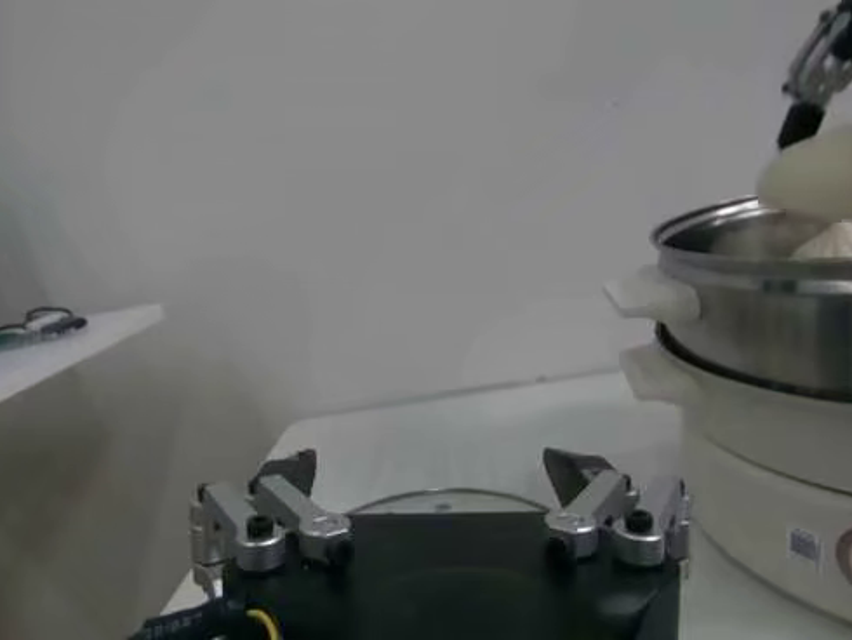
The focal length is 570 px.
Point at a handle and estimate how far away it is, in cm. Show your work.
Location: (649, 296)
Edges: (605, 294), (696, 294)
Size in the image = 696 - 605 = 91 px
Real size ~ 5.6 cm
Distance from the camera = focal length * real size / size in the image = 570 * 5.6 / 91 = 35.1 cm
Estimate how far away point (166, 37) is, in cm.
69.4
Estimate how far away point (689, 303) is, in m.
0.35
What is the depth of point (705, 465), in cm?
38.6
